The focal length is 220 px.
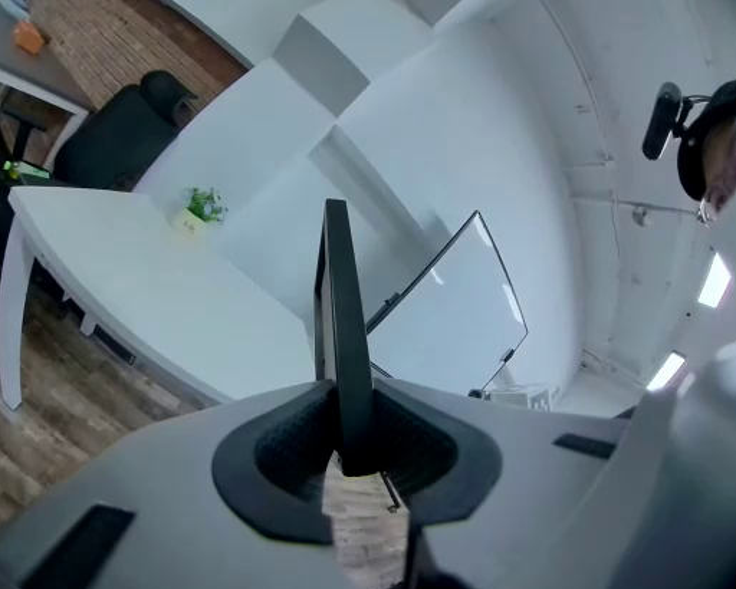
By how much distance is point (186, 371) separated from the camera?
26.2 centimetres

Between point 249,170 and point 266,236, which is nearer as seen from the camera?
point 249,170

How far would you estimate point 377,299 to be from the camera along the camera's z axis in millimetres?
1258

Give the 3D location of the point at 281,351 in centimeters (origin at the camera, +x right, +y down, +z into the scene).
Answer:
(-24.4, 16.6, 58.4)

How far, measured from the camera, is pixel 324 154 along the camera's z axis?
89.2 cm

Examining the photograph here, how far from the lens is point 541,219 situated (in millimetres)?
1428

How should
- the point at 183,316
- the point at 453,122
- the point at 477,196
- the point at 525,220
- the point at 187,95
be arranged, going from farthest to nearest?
the point at 525,220 → the point at 477,196 → the point at 453,122 → the point at 187,95 → the point at 183,316

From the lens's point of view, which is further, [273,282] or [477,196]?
[477,196]

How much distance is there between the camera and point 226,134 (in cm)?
57.9

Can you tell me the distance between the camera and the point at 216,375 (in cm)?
31.2

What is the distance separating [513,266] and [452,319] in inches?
30.46

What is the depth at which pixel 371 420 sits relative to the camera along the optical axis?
0.091 metres

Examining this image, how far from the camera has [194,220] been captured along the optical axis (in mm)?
548

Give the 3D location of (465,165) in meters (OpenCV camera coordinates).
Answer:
(0.546, -0.689, 1.030)

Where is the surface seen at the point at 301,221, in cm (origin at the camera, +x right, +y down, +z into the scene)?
(-31.6, -34.6, 96.5)

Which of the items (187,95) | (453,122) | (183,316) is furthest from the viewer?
(453,122)

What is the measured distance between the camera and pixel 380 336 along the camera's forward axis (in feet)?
3.211

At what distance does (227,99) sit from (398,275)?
3.877 feet

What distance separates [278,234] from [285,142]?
0.419 metres

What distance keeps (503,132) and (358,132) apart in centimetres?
101.6

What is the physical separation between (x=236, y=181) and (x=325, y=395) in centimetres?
86.7

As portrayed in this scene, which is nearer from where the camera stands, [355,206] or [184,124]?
[184,124]

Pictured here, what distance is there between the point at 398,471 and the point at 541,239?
2.055 meters
